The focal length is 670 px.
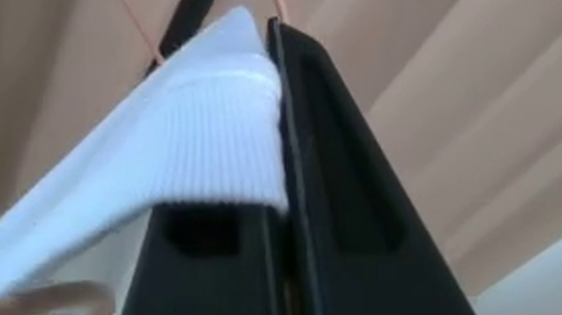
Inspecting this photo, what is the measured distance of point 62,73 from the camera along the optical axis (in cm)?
68.2

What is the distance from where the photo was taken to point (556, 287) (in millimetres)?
1337

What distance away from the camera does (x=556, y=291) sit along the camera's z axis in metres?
1.335

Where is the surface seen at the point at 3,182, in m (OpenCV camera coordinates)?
(-0.359, 0.033, 0.834)

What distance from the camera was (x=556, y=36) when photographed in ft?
2.489

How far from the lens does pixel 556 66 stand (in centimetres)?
80.9

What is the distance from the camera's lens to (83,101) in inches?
28.71

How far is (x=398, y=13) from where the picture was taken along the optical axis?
2.257ft

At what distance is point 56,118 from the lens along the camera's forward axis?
73.6 centimetres

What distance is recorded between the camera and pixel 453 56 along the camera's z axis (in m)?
0.763
